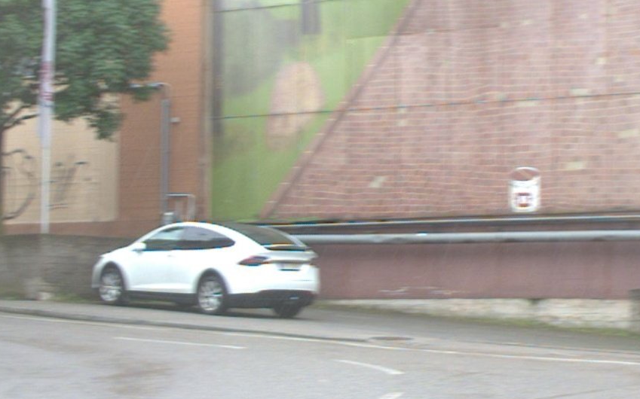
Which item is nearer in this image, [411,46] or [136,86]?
[411,46]

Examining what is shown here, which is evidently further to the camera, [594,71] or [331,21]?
[331,21]

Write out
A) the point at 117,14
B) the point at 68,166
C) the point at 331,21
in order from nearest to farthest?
the point at 117,14, the point at 331,21, the point at 68,166

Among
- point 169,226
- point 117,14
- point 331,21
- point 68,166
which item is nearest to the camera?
point 169,226

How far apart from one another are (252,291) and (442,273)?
7.15 meters

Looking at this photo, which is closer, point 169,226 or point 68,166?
point 169,226

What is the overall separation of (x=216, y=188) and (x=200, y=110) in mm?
1767

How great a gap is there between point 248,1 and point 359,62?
339 centimetres

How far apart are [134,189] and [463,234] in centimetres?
911

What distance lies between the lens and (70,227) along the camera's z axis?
49797 mm

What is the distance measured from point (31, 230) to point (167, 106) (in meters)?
7.31

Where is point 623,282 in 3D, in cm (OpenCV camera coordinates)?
(588, 159, 4990)

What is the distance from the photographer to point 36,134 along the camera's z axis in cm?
5961

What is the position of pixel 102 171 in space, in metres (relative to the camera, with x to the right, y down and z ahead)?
(-4.90, -0.62, 58.25)

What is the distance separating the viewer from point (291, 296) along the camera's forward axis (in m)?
46.5

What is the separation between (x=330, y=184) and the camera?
2152 inches

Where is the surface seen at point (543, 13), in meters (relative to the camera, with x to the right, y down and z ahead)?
(4.46, -3.68, 51.56)

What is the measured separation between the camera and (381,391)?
76.3 ft

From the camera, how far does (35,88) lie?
5128 cm

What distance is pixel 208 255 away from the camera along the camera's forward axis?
1860 inches

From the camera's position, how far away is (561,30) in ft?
168

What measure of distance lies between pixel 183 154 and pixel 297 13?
4.17 meters

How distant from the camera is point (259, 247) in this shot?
46344 mm
